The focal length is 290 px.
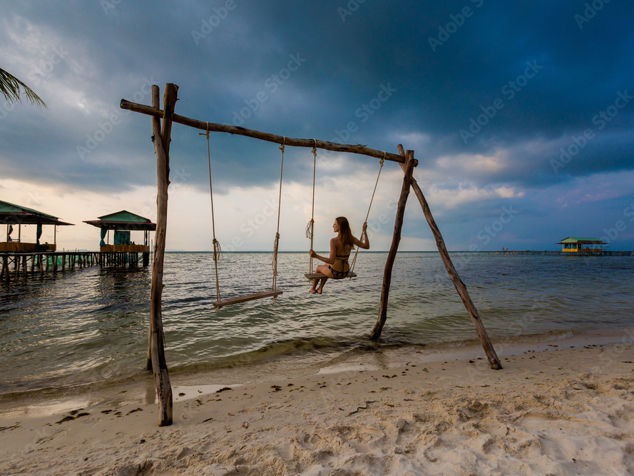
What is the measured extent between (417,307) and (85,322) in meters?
11.1

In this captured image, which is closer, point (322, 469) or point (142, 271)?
point (322, 469)

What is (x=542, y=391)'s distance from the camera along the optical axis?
11.9 ft

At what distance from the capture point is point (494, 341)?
6.97m

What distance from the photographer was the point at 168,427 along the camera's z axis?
3071 millimetres

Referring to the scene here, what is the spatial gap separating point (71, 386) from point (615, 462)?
6.53 m

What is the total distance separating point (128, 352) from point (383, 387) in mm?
5261

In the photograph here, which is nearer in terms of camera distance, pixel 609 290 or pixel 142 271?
pixel 609 290

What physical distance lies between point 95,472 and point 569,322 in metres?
11.6

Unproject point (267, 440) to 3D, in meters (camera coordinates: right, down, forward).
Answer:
(-0.47, 1.86, 2.61)

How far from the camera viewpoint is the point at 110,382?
4511 millimetres

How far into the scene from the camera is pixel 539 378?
4.34 meters

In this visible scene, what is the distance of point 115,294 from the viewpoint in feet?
44.7

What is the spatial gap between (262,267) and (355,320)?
2880cm

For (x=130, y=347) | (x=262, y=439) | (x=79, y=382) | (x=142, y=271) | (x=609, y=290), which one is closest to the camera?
(x=262, y=439)

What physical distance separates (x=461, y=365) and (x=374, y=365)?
59.4 inches

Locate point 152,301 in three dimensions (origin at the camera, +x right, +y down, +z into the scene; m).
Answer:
(-2.12, 0.81, 3.58)

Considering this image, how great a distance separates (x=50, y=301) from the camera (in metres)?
11.5

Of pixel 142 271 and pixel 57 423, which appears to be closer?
pixel 57 423

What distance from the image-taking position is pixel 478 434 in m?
2.60

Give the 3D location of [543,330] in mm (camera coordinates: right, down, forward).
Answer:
(6112, 2495, 8033)

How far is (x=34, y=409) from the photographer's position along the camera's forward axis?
374 cm

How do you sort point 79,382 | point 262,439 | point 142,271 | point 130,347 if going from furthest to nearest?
1. point 142,271
2. point 130,347
3. point 79,382
4. point 262,439
